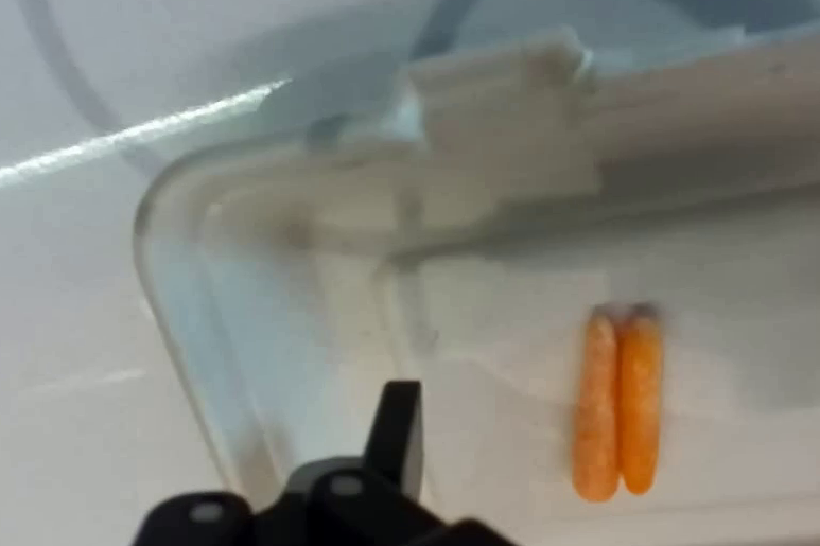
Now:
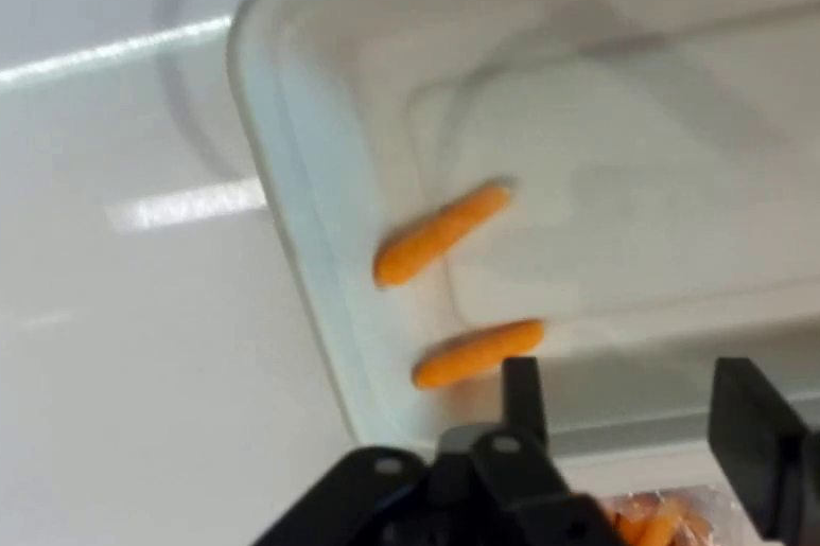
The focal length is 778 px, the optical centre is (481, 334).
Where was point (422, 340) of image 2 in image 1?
hidden
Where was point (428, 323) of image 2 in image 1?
hidden
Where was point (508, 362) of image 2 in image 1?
on the gripper
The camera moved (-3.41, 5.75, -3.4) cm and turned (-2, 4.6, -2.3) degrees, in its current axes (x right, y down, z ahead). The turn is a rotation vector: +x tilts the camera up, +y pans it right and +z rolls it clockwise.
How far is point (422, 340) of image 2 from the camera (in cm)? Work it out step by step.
Same point in image 1: hidden, so can't triangulate
Depth by eye: about 24.9 cm
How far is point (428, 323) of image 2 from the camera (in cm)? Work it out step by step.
Same point in image 1: hidden, so can't triangulate
Depth by eye: about 24.8 cm
